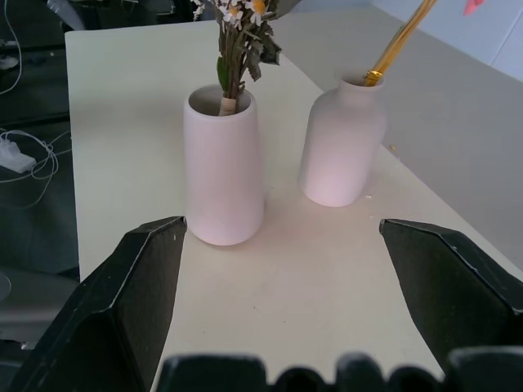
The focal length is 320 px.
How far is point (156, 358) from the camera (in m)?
0.07
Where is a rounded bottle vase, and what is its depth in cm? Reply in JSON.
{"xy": [340, 143], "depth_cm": 28.8}
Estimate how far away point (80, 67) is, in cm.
56.6
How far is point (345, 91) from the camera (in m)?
0.28
